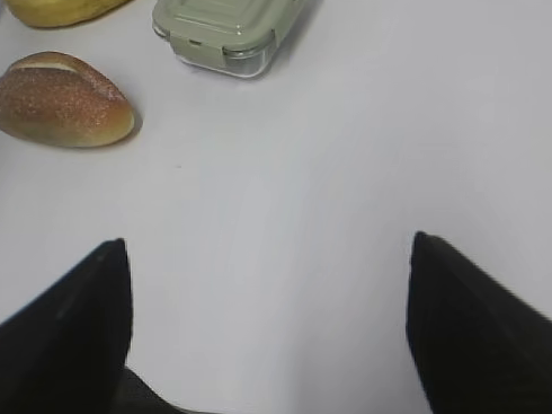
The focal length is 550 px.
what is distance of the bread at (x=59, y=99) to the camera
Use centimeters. Its depth is about 38.5 cm.
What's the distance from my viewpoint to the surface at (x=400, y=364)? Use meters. Its depth is about 0.328 m.
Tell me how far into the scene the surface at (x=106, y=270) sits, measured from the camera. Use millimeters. About 103 mm from the camera.
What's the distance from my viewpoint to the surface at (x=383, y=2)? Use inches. Roughly 19.0 in.
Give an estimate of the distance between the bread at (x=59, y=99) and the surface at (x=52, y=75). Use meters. That's roughly 0.023 m.
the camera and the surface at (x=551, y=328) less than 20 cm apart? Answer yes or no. yes
